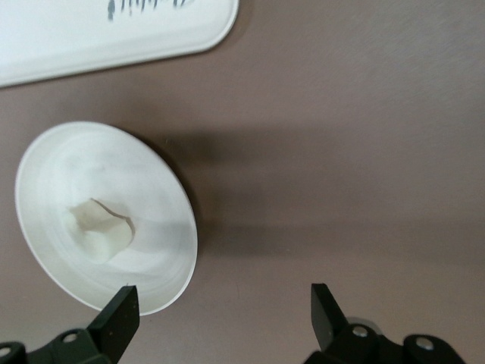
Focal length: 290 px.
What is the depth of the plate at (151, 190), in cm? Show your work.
Actual size ≈ 19.6 cm
Edges: (40, 136), (173, 302)
Size in the image = √((173 - 40)² + (302 - 136)²) = 213 px
Depth = focal length × actual size / size in the image = 290 × 19.6 / 213 = 26.7 cm
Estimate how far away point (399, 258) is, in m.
0.237
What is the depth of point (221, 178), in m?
0.257
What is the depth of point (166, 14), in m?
0.228
